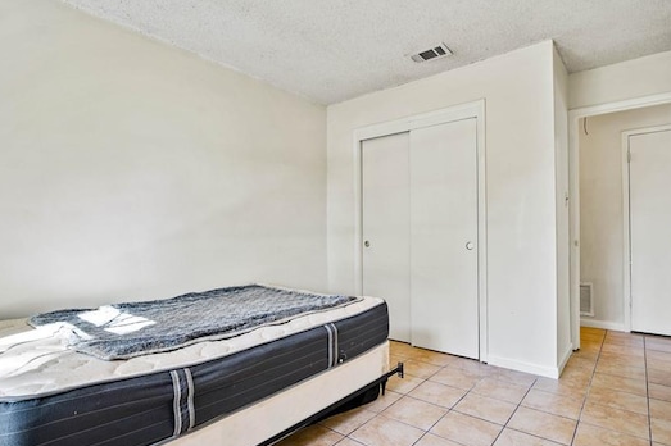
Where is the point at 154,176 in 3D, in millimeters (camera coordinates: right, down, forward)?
(-1294, -334, 2595)

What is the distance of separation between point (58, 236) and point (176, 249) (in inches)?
28.8

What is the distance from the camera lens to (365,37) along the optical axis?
2.64 m

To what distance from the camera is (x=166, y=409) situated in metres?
1.23

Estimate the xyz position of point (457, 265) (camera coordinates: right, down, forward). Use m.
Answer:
(1.07, 0.38, 3.14)

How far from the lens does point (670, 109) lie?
356cm

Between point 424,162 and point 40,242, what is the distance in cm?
290

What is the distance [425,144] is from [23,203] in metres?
2.96

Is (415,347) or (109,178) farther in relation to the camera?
(415,347)

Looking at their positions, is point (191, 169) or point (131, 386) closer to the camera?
point (131, 386)

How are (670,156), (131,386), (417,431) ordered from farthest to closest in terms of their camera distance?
1. (670,156)
2. (417,431)
3. (131,386)

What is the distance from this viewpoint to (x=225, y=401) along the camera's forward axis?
1.40m

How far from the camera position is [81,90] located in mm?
2259

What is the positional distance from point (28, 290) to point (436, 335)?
298 centimetres

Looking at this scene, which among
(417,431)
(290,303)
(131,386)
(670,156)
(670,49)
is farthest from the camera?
(670,156)

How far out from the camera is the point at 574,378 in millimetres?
2591

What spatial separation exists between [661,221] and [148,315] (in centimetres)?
463

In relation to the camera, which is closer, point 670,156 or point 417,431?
point 417,431

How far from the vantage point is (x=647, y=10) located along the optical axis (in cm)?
228

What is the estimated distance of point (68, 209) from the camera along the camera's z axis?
2.19 meters

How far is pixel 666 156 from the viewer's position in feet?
11.8

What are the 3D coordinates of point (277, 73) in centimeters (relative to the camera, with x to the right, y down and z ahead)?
(-51, -134, 326)

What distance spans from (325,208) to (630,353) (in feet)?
10.3
